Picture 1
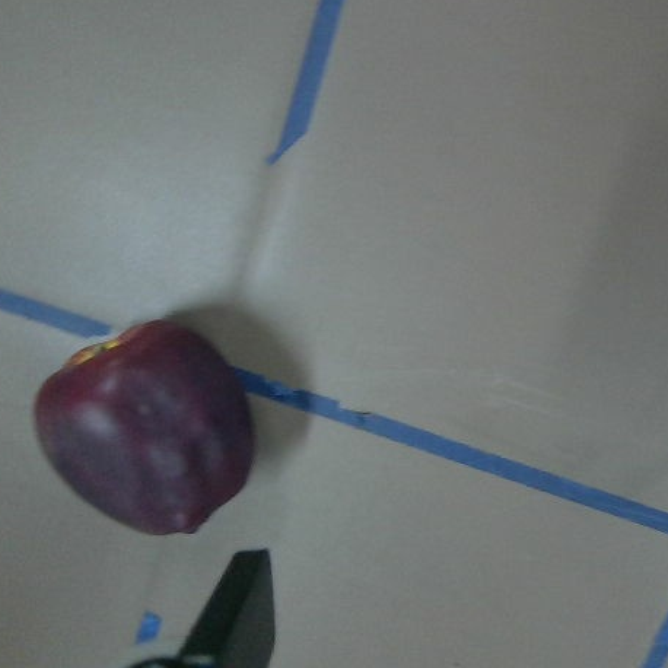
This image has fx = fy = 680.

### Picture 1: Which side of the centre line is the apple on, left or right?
left

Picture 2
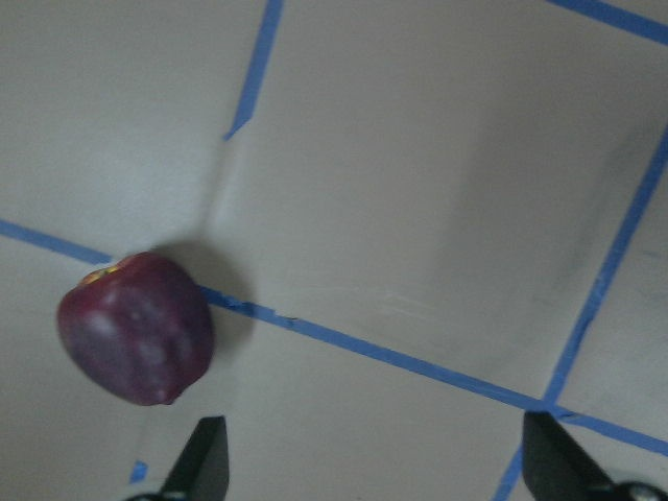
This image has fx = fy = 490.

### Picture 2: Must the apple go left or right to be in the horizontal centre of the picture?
right

